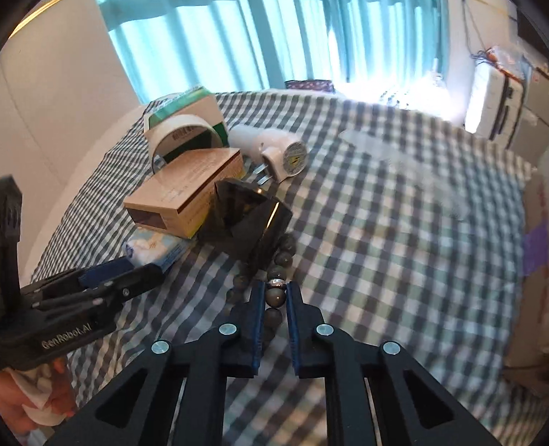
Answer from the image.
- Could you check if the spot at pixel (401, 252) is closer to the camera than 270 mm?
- Yes.
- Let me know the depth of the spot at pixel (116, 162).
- Approximately 341 mm.
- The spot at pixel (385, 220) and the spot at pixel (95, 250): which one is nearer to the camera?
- The spot at pixel (385, 220).
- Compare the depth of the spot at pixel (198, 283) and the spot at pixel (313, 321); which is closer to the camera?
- The spot at pixel (313, 321).
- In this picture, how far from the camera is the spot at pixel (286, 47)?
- Approximately 1063 mm.
